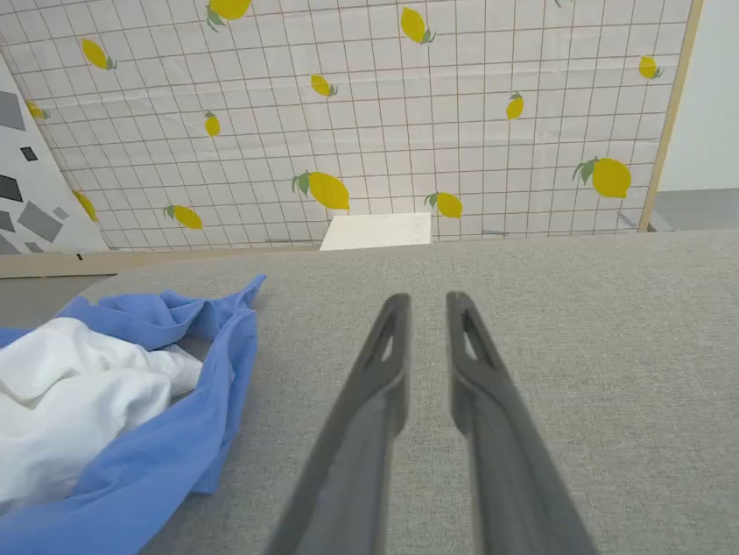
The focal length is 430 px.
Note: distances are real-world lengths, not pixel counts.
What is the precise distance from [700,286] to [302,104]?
0.73 metres

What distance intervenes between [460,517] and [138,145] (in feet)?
3.19

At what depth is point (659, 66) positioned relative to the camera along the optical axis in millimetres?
697

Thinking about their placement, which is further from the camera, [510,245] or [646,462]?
[510,245]

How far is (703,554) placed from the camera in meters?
0.17

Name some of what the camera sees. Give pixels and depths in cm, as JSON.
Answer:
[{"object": "garment", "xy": [12, 423], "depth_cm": 21.4}]

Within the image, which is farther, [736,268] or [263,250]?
[263,250]

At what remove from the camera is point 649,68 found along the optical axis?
70.2 centimetres

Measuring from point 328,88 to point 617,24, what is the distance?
0.52 meters

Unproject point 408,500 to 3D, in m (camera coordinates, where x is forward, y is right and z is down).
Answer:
(0.213, 0.019, 0.112)

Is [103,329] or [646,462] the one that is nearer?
[646,462]

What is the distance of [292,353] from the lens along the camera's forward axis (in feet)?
1.02

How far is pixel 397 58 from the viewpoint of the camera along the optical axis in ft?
2.48

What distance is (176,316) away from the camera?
31.7 cm

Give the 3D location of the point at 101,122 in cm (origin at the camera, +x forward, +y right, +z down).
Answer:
(90.4, -54.1, -31.5)

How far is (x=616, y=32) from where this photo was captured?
2.226ft

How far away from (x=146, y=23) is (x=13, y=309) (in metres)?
0.79

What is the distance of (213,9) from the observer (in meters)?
0.75
